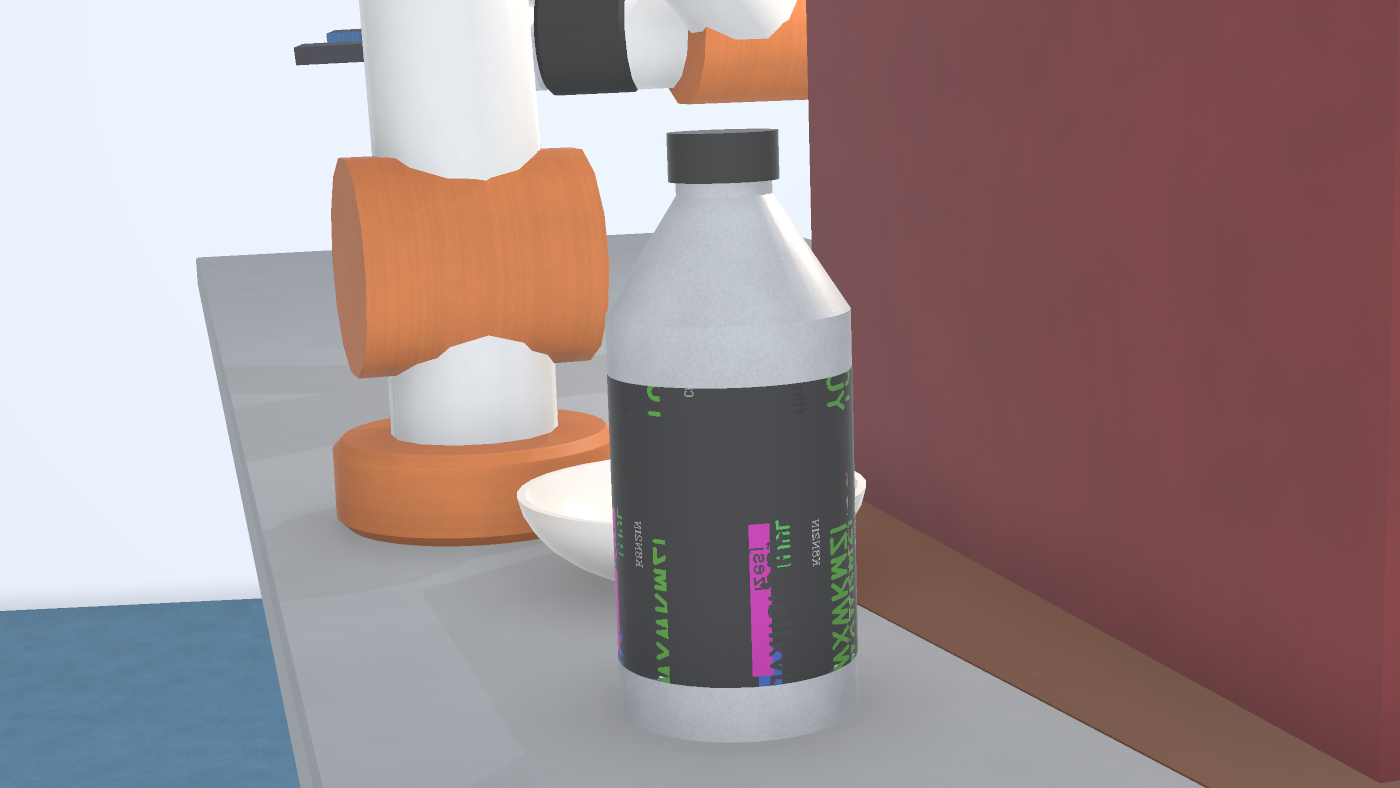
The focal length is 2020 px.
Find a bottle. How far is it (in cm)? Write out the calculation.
Location: (732, 461)
Opposite edges: (722, 129), (740, 741)
Size in the image = √((740 − 722)² + (741 − 129)²) = 612 px
Physical size ≈ 16.1 cm
Distance = focal length × physical size / size in the image = 2020 × 16.1 / 612 = 53.1 cm
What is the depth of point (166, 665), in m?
3.358
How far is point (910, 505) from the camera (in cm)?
76.5
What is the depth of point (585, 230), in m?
0.767
